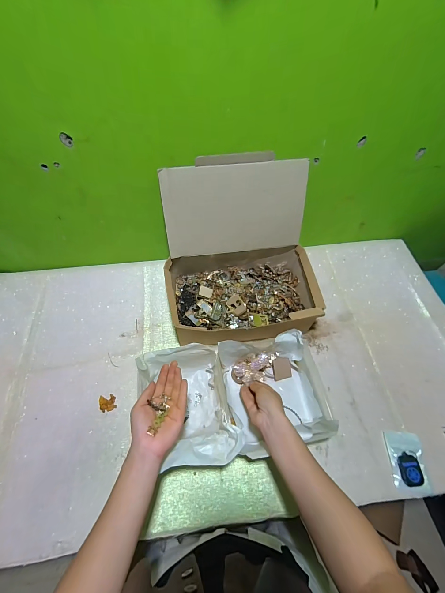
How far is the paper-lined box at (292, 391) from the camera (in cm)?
52.6
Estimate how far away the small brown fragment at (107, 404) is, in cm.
54.4
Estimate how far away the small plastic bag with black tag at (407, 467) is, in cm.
49.3
